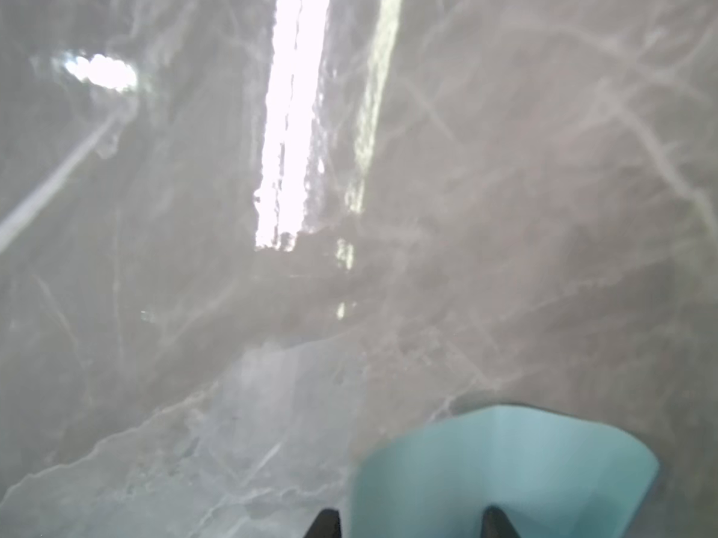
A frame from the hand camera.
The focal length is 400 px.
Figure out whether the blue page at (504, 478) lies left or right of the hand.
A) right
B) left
A
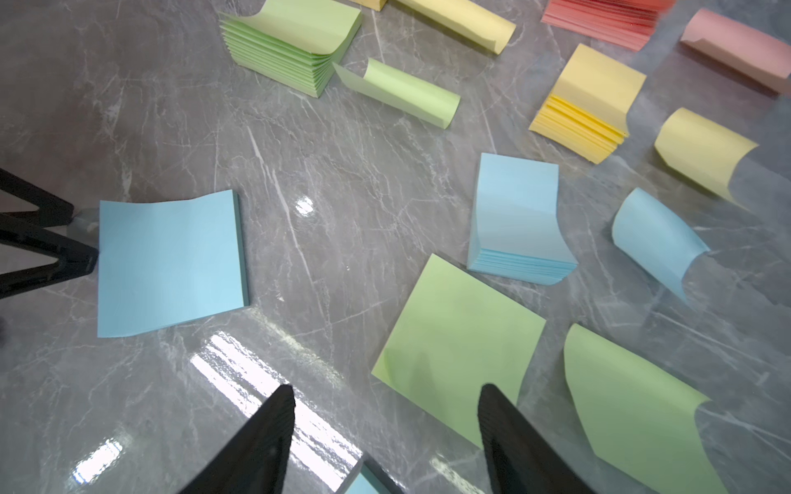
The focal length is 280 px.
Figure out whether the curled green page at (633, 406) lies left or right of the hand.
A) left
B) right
B
